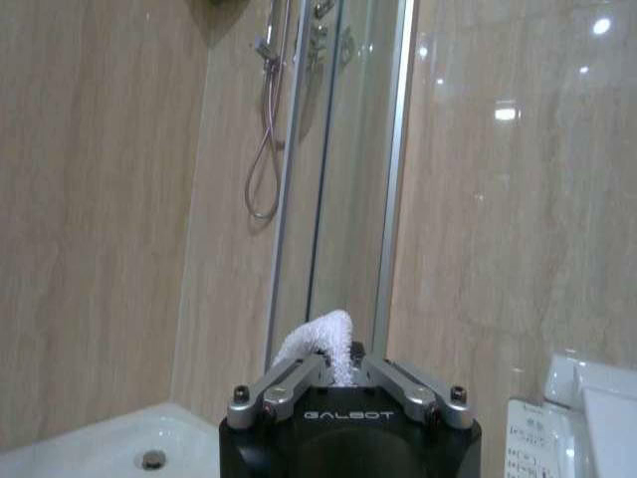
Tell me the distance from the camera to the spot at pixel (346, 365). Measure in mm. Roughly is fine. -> 168 mm or so.
